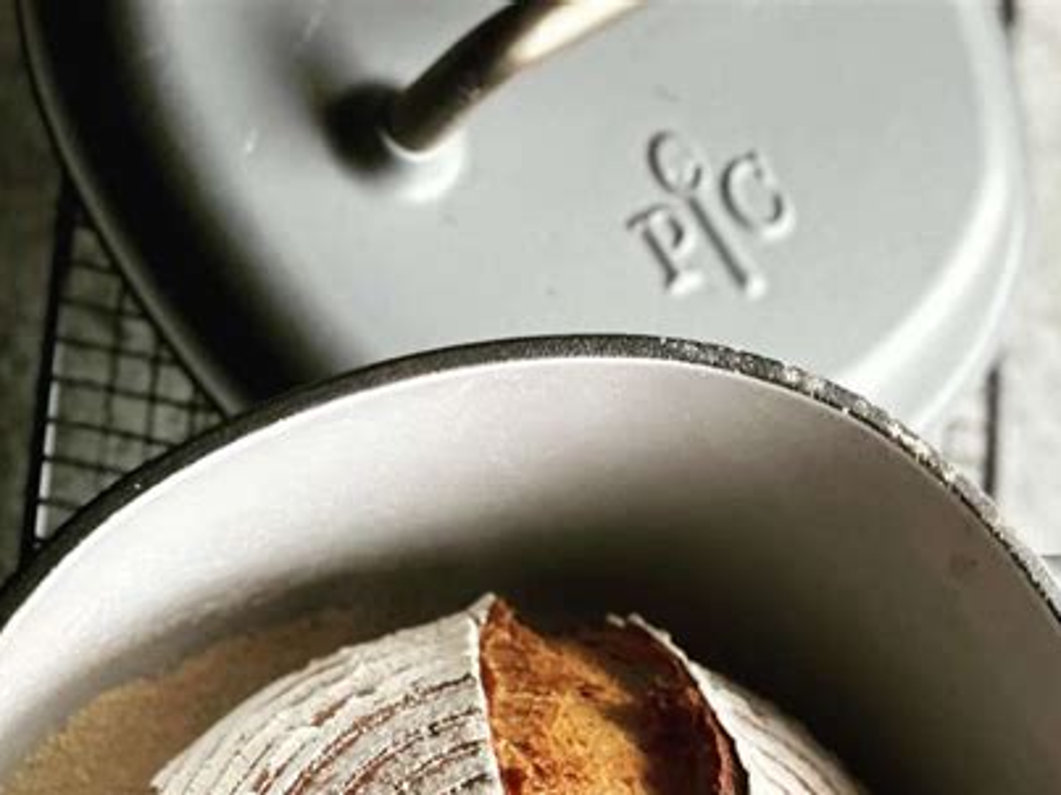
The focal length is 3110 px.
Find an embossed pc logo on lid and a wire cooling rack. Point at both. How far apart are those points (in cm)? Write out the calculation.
Embossed pc logo on lid: pixel (712, 217), depth ~ 77.3 cm
Wire cooling rack: pixel (159, 401), depth ~ 79.8 cm
Offset in the image plane ~ 14.7 cm
Depth offset = 79.8 - 77.3 = 2.5 cm
Straight-line distance = sqrt(offset in the image plane**2 + depth offset**2) = sqrt(14.7**2 + 2.5**2) = 14.9 cm
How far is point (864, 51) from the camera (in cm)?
80.3
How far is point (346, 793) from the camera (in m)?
0.65
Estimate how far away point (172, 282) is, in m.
0.72
